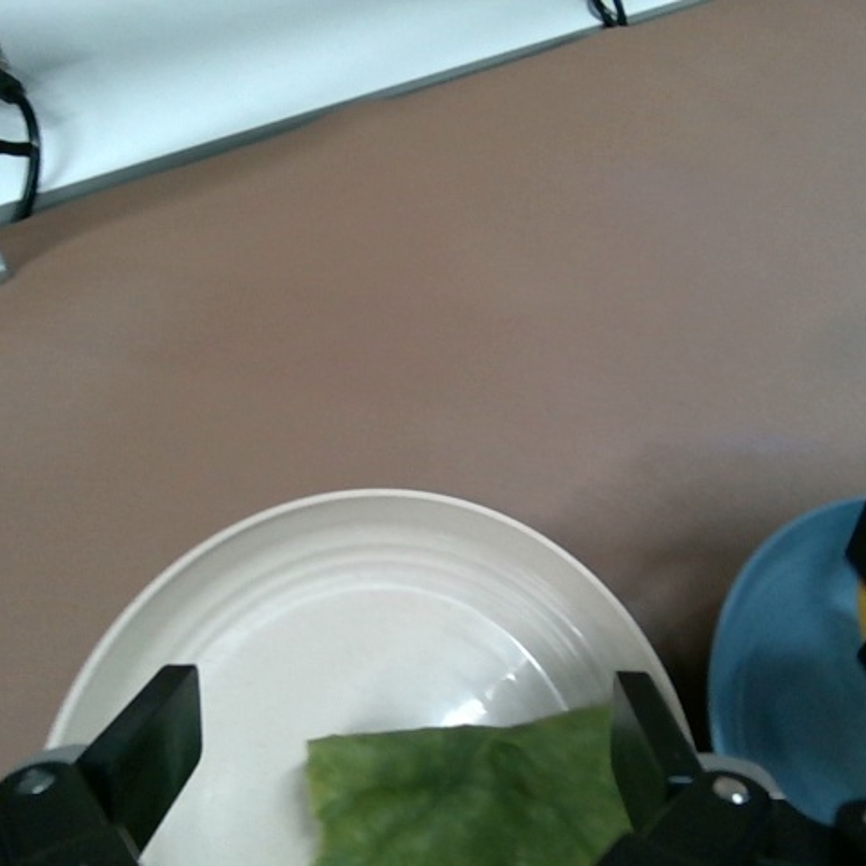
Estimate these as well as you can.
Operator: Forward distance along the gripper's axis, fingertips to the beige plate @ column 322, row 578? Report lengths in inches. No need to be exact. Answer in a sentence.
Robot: Only counting the approach direction, the beige plate @ column 322, row 578 is forward of the fingertip plane by 4 inches.
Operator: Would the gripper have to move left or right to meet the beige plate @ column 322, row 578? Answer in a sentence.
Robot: Relative to the gripper, the beige plate @ column 322, row 578 is on the left.
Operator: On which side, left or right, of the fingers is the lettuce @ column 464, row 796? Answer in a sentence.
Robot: To grasp the lettuce @ column 464, row 796, the jaws have to slide right.
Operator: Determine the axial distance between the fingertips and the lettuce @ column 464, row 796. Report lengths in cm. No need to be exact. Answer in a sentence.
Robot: The approach depth from the fingertips to the lettuce @ column 464, row 796 is about 4 centimeters.
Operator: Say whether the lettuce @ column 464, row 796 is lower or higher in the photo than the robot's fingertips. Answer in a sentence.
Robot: The lettuce @ column 464, row 796 is lower in the photo.
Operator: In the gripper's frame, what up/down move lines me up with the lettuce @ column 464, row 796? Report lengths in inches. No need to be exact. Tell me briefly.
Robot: Move the gripper 2 inches down.
